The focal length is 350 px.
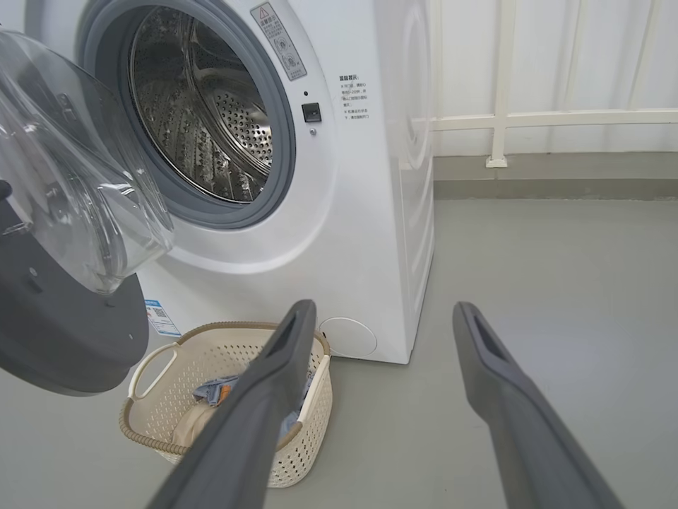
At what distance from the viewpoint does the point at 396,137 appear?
0.423m

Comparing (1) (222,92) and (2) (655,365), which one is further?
(1) (222,92)

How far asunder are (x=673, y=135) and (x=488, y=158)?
591 mm

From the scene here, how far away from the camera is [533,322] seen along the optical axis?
648 millimetres

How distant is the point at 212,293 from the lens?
651 mm

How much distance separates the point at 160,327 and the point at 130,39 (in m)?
0.538

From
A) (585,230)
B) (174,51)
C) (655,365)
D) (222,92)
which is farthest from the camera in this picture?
(585,230)

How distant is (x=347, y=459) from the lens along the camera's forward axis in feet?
1.670

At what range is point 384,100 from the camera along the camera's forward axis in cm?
37.0

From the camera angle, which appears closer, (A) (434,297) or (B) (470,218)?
(A) (434,297)

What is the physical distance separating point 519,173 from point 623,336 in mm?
651

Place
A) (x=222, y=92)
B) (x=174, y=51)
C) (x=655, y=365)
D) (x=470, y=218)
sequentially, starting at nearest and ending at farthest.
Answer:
(x=655, y=365), (x=174, y=51), (x=222, y=92), (x=470, y=218)

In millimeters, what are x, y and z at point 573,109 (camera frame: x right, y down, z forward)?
(717, -444, 999)

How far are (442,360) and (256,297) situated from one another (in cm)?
34.8

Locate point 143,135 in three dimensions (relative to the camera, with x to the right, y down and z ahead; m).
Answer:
(-0.306, -0.186, 0.568)

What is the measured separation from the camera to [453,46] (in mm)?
1015

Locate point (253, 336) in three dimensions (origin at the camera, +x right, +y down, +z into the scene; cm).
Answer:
(-14.7, 14.2, 61.9)

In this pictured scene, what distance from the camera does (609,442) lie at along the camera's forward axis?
445mm

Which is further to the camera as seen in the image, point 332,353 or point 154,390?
point 332,353

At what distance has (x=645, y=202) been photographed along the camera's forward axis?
0.926 m

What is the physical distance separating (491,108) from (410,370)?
34.77 inches

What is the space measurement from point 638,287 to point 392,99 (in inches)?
26.53

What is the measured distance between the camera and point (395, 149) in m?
0.420
